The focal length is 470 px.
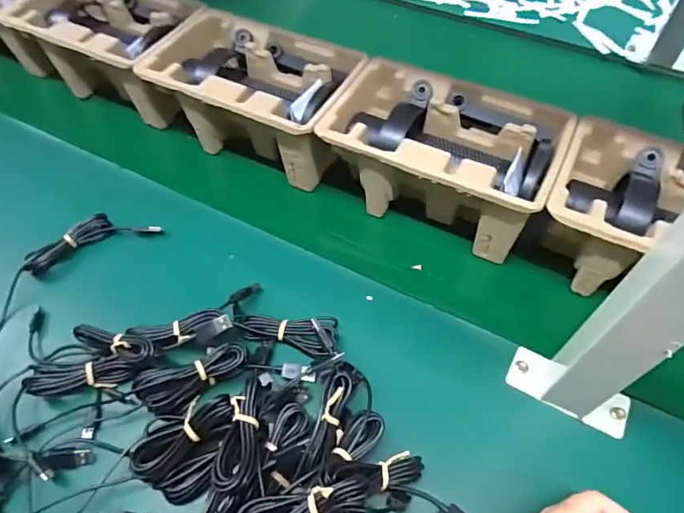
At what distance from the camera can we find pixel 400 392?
446 millimetres

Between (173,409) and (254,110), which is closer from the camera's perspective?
(173,409)

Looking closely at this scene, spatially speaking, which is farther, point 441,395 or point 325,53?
point 325,53

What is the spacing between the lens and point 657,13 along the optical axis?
74.2 cm

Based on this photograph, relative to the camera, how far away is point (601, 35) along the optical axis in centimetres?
71.1

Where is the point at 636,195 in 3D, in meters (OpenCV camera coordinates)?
(0.259, -0.054, 0.413)

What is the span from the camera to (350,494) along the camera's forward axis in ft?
1.016

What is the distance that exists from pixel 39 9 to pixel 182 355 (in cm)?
50.6

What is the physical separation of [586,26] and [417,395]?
644 mm

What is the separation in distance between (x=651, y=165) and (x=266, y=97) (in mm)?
381

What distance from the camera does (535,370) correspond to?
1.385ft

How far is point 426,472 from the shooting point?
0.421 meters

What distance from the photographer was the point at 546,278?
19.25 inches

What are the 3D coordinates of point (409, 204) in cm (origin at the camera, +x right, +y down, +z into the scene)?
(7.8, -6.0, 54.1)

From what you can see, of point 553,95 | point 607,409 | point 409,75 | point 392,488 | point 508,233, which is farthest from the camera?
point 553,95

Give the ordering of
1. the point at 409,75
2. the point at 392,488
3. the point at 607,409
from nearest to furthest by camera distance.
the point at 392,488 → the point at 607,409 → the point at 409,75

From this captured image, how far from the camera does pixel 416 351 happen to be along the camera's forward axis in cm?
46.3

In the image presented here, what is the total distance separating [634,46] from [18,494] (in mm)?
900

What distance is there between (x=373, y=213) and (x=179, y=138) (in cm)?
28.8

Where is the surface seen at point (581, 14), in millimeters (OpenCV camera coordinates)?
(384, -389, 752)

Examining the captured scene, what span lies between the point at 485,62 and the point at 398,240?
0.434m

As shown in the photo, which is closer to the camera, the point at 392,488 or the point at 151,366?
the point at 392,488

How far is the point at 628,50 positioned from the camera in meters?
0.691
